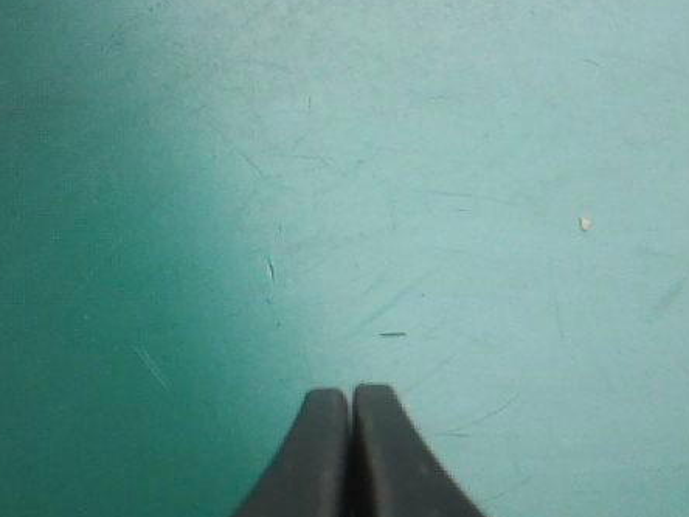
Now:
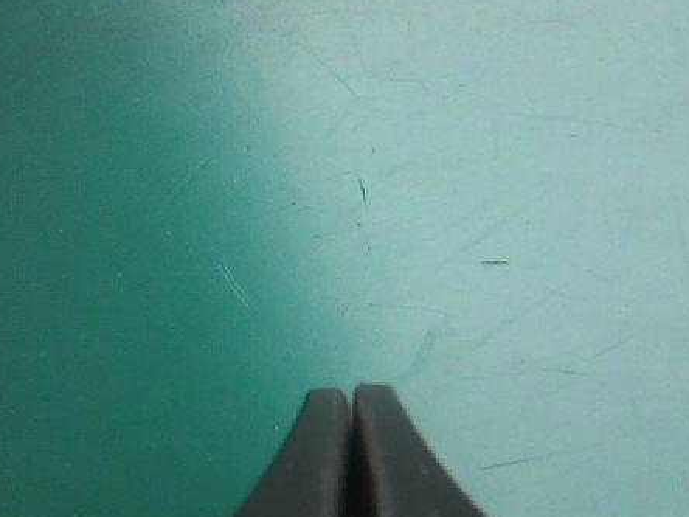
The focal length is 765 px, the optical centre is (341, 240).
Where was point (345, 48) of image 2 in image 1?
[250, 126]
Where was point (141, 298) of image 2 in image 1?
[64, 383]
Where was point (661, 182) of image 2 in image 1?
[540, 253]
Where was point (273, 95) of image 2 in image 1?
[183, 174]
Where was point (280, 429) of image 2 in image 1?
[201, 503]
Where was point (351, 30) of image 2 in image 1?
[255, 107]
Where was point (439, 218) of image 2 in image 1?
[343, 292]
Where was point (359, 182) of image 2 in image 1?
[268, 259]
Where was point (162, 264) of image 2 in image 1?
[82, 348]
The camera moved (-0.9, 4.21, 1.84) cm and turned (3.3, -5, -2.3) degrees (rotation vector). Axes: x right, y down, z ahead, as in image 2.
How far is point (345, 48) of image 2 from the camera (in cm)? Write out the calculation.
In image 1: (250, 126)
Lens distortion: small
With the camera's turn undone = (250, 126) rotated by (-3.3, 5, 2.3) degrees = (321, 169)
Shift in y = 169 - 48 = 121 px
Pixels from centre = 169 - 240 = -71 px
Depth = (focal length × move down - pixels from centre × move ahead) / shift = (765 × 4.21 - (-71) × 1.84) / 121 = (3220.65 - (-130.64)) / 121 = 3351.29 / 121 = 27.7 cm
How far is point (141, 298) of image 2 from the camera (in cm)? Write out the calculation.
In image 1: (64, 383)
Lens distortion: small
With the camera's turn undone = (64, 383) rotated by (-3.3, 5, 2.3) degrees = (128, 415)
Shift in y = 415 - 298 = 117 px
Pixels from centre = 415 - 240 = 175 px
Depth = (focal length × move down - pixels from centre × move ahead) / shift = (765 × 4.21 - 175 × 1.84) / 117 = (3220.65 - 322) / 117 = 2898.65 / 117 = 24.8 cm
